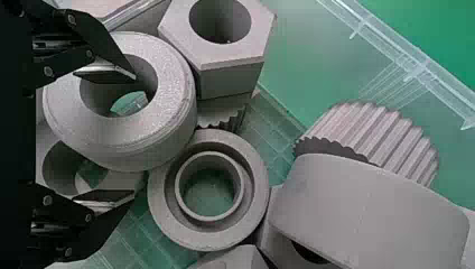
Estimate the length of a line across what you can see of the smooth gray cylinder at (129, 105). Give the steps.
Physical size ≈ 9.3 cm
Edges: (75, 149), (185, 61)
Size in pixels = √((185 - 75)² + (149 - 61)²) = 141 px
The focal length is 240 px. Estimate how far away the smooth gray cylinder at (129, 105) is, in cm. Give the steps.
Depth = focal length × physical size / size in pixels = 240 × 9.3 / 141 = 15.8 cm
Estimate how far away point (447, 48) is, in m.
0.36
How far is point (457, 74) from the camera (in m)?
0.35
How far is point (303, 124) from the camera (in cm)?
27.9
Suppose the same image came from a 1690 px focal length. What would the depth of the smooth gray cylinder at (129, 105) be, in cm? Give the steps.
Depth = focal length × physical size / size in pixels = 1690 × 9.3 / 141 = 111.5 cm
